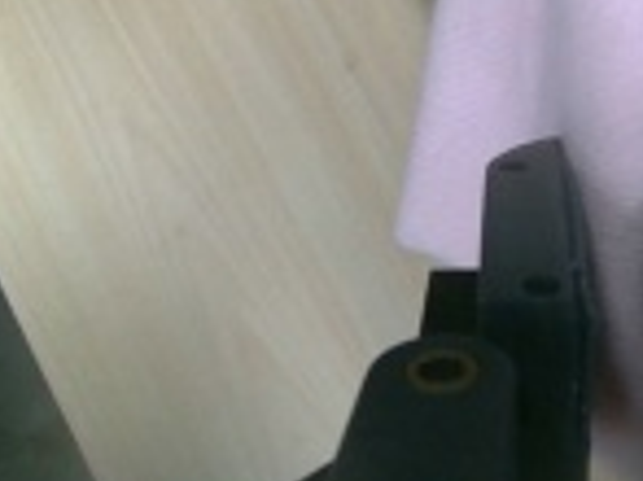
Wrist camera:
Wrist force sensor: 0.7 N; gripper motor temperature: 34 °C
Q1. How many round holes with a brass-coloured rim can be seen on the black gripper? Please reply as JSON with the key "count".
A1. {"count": 1}

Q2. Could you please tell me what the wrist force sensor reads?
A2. It reads 0.7 N.

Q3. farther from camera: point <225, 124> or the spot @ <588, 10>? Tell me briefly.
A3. point <225, 124>

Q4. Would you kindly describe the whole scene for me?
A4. The view looks down on a pale surface with a wood-grain pattern, with a dark area at the lower left corner. A light pinkish, fabric-like item lies along the right side, and black gripper parts reach in from the lower right. The picture is rather blurry.

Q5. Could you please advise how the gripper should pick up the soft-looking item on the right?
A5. Pinch an edge gently and lift slowly.

